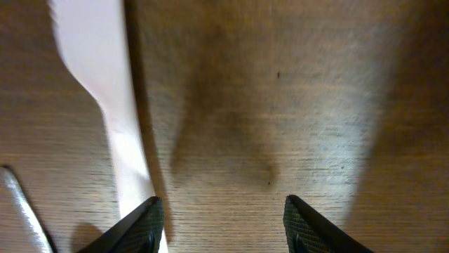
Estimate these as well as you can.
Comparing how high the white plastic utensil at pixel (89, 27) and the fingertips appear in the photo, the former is higher.
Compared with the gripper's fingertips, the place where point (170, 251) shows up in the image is lower.
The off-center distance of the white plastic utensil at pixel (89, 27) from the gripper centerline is 4 cm to the left.
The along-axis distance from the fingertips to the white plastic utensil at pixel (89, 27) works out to 1 cm.
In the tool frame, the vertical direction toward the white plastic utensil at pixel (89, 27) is up.
